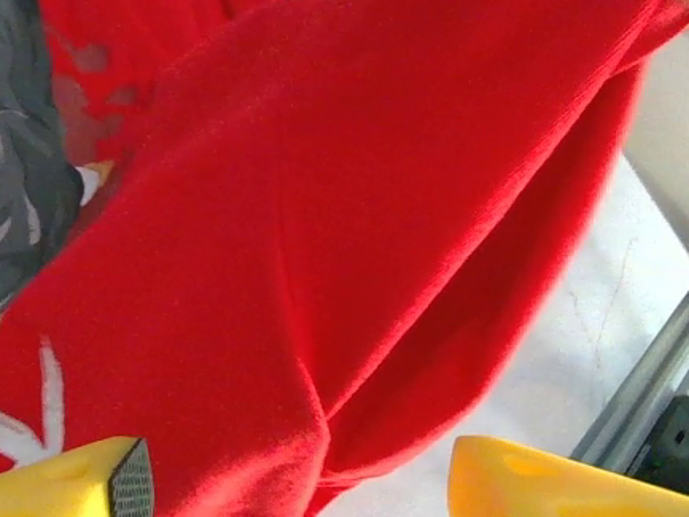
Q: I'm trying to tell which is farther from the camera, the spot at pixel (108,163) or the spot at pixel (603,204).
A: The spot at pixel (603,204) is deeper.
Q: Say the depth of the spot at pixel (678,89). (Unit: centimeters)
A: Depth: 63.7 centimeters.
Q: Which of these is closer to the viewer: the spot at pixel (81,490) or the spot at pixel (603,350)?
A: The spot at pixel (81,490) is closer to the camera.
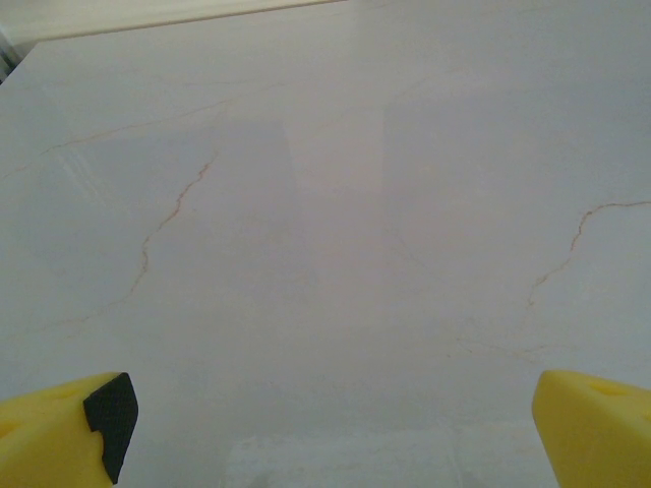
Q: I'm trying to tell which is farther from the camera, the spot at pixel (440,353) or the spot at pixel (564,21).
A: The spot at pixel (564,21) is deeper.
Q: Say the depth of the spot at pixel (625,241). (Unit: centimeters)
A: Depth: 17.8 centimeters.
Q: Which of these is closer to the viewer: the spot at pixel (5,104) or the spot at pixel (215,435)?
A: The spot at pixel (215,435) is closer to the camera.
